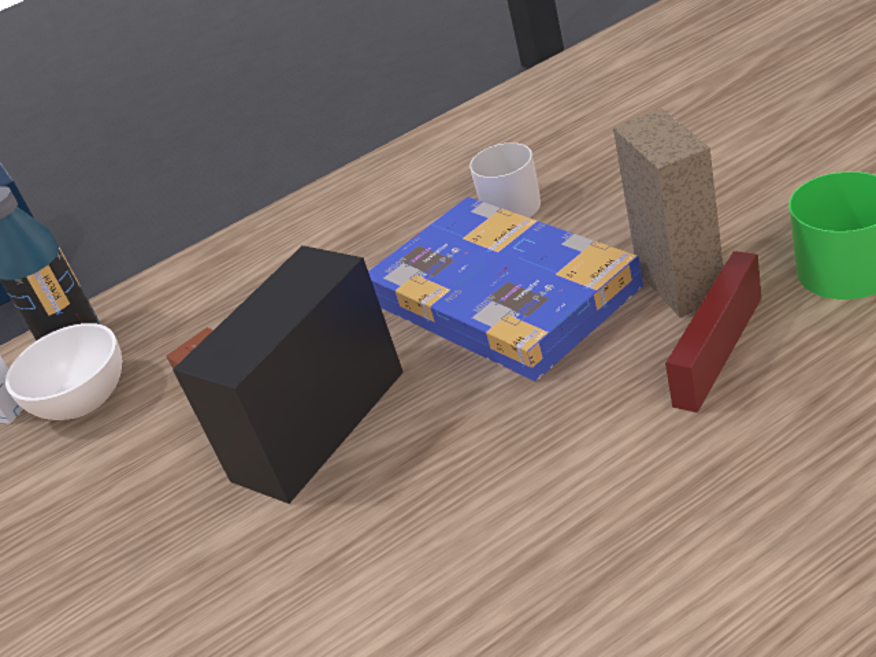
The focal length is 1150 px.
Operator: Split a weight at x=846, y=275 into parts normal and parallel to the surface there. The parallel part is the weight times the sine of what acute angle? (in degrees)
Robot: 87
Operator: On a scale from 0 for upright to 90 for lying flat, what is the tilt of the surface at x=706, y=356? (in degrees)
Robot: 1
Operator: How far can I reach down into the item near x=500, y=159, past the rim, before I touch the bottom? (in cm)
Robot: 4
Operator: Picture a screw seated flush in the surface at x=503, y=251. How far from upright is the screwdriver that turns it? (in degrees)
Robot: 0
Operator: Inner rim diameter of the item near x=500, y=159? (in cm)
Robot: 5
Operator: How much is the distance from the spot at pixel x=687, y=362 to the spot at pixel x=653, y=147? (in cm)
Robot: 15
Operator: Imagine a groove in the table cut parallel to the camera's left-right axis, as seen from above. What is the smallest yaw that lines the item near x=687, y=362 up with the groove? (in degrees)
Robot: 58
